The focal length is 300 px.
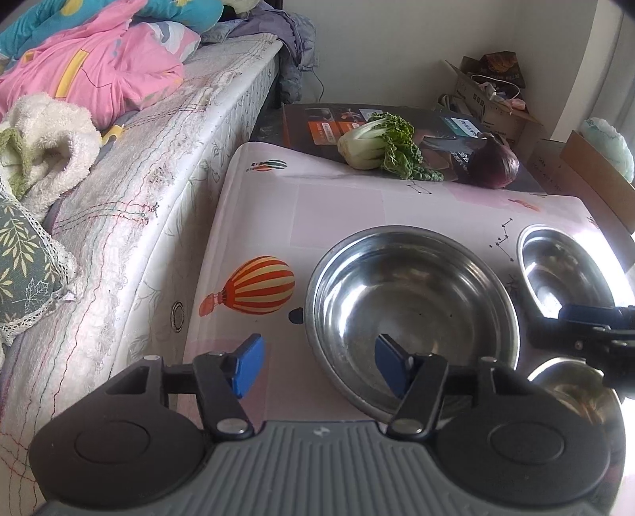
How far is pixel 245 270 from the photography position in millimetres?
277

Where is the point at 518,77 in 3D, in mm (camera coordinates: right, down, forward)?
(1061, -1037, 1045)

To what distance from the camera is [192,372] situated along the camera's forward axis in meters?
0.085

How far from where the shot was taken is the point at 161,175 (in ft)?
0.997

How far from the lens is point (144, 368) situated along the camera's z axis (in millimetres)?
82

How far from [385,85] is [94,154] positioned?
1601mm

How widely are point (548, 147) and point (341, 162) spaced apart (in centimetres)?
87.7

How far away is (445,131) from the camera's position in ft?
1.977

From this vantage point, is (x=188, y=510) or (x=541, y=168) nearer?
(x=188, y=510)

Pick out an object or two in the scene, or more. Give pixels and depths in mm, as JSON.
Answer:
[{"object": "pink balloon-print table", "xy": [301, 206], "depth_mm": 331}]

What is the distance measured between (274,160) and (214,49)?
0.702 meters

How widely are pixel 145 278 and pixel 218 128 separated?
1.155ft

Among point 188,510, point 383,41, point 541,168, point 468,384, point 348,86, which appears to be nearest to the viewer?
point 188,510

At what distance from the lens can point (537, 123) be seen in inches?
41.16

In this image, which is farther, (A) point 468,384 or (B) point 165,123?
(B) point 165,123

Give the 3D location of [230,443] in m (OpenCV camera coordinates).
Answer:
(-0.019, 0.036, 0.053)

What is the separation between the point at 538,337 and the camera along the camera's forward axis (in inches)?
8.86

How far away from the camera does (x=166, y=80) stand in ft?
1.456
